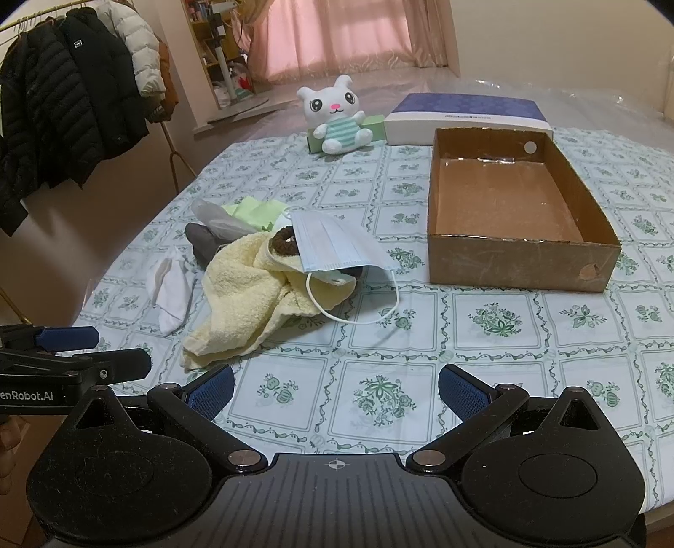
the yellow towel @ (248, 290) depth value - 32.8 centimeters
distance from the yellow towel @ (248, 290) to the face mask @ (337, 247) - 10.4 centimeters
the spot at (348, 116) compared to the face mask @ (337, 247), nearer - The face mask @ (337, 247)
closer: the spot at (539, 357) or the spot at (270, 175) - The spot at (539, 357)
